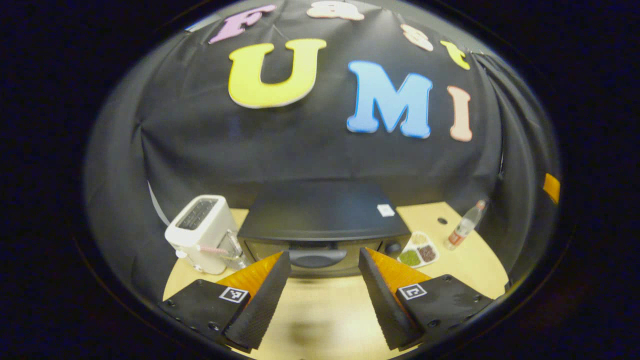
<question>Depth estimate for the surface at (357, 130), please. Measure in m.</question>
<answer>Approximately 0.540 m.</answer>
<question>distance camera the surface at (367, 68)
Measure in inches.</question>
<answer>Approximately 16.6 in.</answer>
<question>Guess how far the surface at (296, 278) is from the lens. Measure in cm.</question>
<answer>Approximately 31.5 cm.</answer>
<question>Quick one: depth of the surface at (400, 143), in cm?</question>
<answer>Approximately 56.8 cm.</answer>
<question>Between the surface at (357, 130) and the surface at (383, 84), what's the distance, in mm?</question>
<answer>Approximately 238 mm.</answer>
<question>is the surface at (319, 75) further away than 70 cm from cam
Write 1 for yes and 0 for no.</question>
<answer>0</answer>
